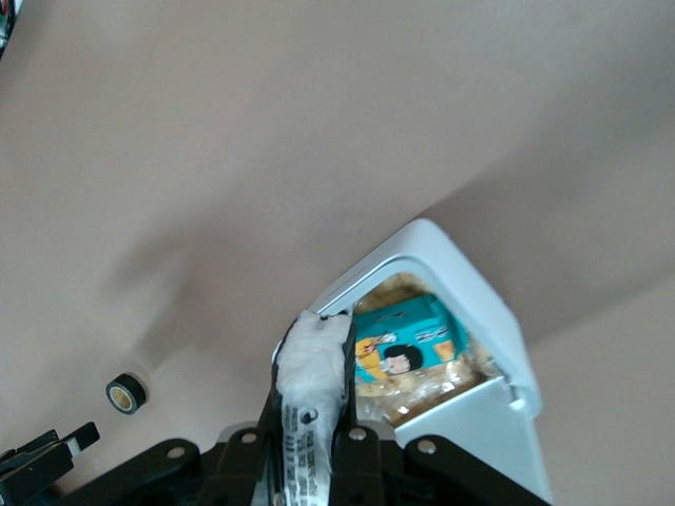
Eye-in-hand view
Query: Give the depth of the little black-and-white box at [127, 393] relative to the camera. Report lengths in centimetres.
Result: approx. 54.1 centimeters
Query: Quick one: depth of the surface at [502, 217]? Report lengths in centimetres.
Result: approx. 34.7 centimeters
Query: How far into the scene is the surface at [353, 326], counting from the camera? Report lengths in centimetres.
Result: approx. 16.1 centimeters
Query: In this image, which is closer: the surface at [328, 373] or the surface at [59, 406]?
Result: the surface at [328, 373]
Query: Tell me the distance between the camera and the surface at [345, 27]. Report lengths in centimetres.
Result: approx. 32.9 centimeters
